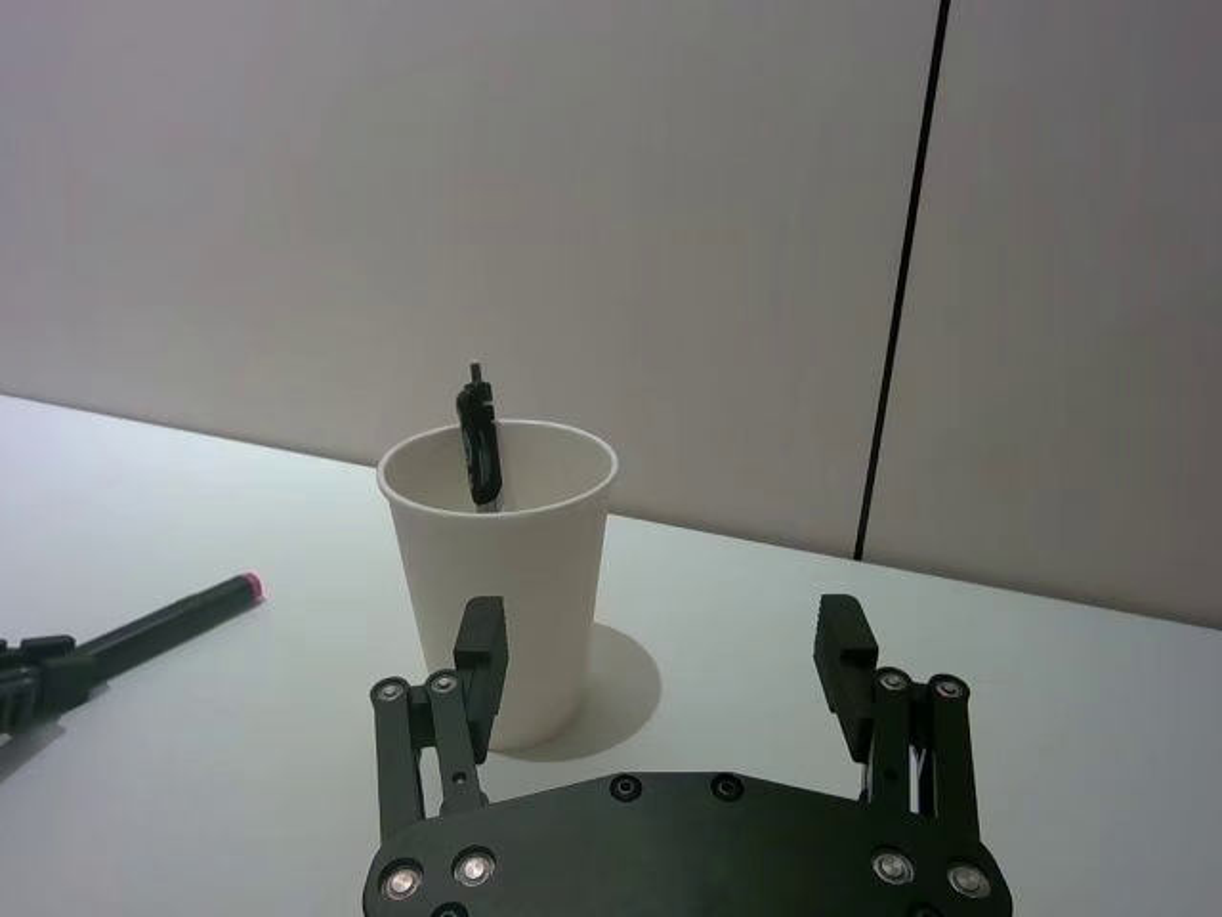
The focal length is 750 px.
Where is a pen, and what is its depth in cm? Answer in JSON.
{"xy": [478, 419], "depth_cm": 30.5}
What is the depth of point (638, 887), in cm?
10.1
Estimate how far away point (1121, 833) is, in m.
0.266
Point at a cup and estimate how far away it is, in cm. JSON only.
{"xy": [531, 553], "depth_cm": 25.2}
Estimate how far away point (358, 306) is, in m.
0.501
